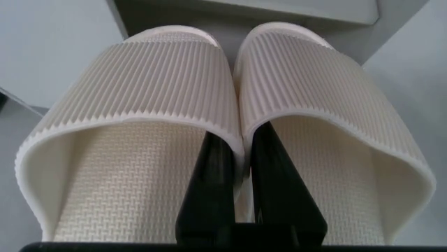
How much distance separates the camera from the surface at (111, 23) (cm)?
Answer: 22.5 centimetres
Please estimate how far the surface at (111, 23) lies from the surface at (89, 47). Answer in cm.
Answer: 5.0 centimetres
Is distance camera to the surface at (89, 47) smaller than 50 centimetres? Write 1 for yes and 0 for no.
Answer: 1
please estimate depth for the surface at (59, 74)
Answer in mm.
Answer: 300 millimetres
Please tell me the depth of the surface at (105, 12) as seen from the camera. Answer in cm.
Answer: 21.4 centimetres
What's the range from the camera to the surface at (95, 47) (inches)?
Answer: 10.0 inches
